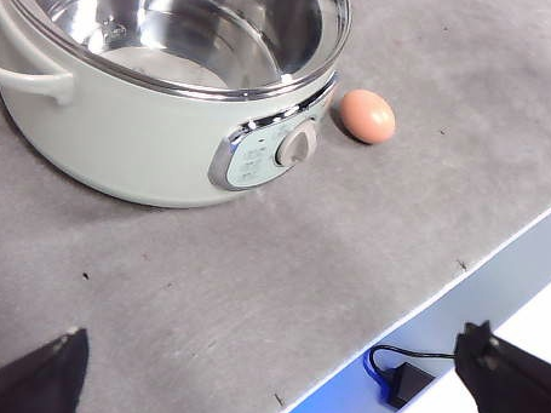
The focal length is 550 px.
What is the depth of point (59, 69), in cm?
31.4
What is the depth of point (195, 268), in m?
0.416
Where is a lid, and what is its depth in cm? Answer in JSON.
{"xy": [182, 4], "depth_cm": 47.3}
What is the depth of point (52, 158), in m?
0.386
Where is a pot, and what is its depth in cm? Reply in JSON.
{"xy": [121, 122], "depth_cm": 33.4}
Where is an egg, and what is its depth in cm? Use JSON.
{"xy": [367, 115], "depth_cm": 52.8}
